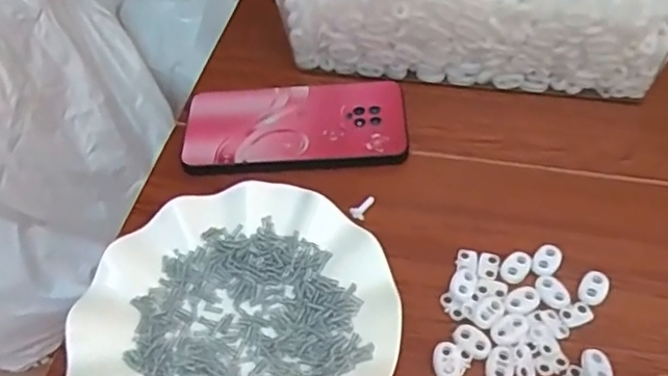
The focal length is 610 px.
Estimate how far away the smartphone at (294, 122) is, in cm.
45.7
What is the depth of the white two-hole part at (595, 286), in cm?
36.5
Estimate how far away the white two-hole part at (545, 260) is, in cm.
37.8
